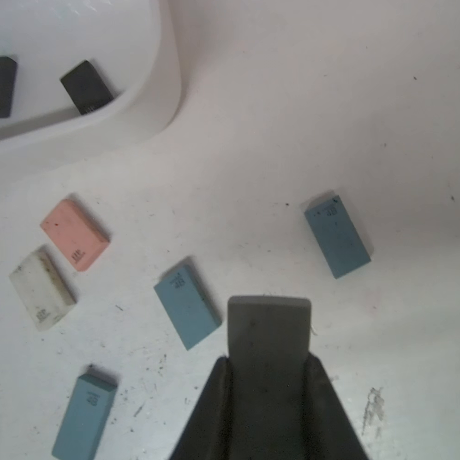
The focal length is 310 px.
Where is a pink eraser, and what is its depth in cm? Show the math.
Position in the image: (67, 226)
Edges: (53, 209), (95, 259)
Span in the image = √((95 − 53)² + (259 − 209)²) = 65 px
Physical span ≈ 4.7 cm
Distance from the camera = focal length × physical span ÷ span in the image = 310 × 4.7 ÷ 65 = 22.4 cm
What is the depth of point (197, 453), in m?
0.061
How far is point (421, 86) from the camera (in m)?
0.217
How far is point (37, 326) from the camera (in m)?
0.207
